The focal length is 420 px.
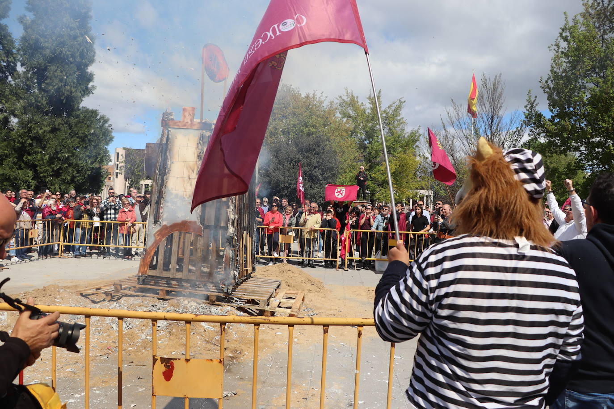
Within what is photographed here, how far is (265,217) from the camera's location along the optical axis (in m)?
13.4

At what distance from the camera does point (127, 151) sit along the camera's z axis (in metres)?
66.2

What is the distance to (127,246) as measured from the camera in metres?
12.7

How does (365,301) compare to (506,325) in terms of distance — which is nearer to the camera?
(506,325)

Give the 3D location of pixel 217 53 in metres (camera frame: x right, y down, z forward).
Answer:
(-1.26, -2.13, 5.88)

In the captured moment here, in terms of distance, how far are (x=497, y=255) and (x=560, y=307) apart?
331mm

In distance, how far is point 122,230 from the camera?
13.4 metres

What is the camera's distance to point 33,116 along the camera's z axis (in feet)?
88.9

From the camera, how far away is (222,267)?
22.5 feet

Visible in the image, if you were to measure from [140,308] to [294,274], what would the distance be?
13.3ft

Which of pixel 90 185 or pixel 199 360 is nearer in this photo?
pixel 199 360

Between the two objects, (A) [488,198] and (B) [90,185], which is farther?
(B) [90,185]

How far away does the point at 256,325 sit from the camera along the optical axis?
9.43 feet

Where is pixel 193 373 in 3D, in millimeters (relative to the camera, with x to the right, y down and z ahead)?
(-755, 1123, 2768)

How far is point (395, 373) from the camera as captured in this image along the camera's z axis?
16.1 feet

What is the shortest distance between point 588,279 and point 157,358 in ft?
8.34

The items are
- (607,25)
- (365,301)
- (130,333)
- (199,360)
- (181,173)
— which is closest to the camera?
(199,360)

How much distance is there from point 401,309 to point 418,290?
0.11m

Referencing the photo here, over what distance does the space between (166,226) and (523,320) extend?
5.96 meters

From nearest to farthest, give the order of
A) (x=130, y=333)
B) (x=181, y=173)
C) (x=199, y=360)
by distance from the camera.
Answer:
(x=199, y=360)
(x=130, y=333)
(x=181, y=173)

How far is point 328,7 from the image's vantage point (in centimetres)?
296

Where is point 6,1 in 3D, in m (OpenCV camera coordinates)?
(-19.15, -12.95, 26.56)

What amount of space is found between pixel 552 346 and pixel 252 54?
244 centimetres
